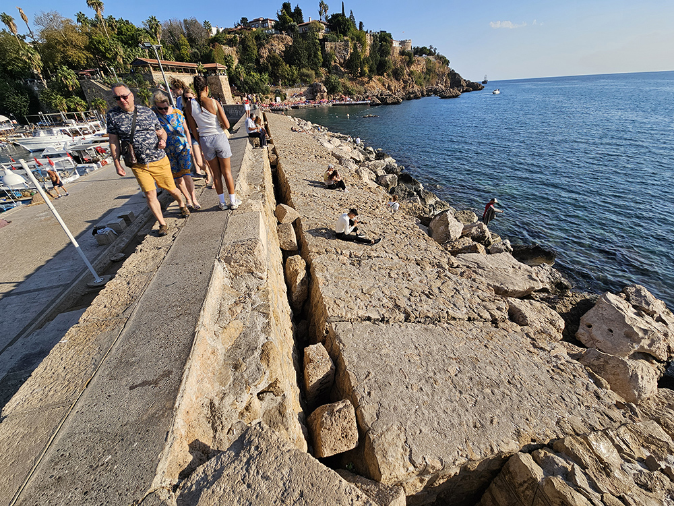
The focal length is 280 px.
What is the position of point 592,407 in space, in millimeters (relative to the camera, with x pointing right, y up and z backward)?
(3160, -1908, -3486)

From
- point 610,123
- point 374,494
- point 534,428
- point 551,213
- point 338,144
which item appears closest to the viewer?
point 374,494

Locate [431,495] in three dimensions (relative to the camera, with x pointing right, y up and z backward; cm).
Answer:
(93, -238, -276)

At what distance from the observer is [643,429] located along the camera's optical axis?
10.7ft

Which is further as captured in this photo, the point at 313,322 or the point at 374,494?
the point at 313,322

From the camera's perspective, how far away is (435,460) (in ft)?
8.52

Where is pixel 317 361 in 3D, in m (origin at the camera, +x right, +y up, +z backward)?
(-0.24, -1.28, -3.33)

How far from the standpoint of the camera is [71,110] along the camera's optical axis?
114 feet

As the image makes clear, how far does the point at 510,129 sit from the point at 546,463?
3751cm

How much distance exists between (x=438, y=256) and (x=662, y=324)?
4918mm

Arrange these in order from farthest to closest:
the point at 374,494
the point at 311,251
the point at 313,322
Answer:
the point at 311,251 → the point at 313,322 → the point at 374,494

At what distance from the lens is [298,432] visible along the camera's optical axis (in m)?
2.49

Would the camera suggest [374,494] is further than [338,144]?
No

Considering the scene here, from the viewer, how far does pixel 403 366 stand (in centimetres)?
346

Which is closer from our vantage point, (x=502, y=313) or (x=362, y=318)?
(x=362, y=318)

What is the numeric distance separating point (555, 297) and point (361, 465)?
22.5ft

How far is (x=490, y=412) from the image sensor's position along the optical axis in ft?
10.3

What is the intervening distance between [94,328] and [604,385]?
5.94m

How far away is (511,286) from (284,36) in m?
84.7

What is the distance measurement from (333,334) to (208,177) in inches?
156

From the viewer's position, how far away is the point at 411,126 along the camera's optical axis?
36312 mm

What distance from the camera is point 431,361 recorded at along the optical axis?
3604mm

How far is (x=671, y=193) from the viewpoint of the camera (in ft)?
46.7
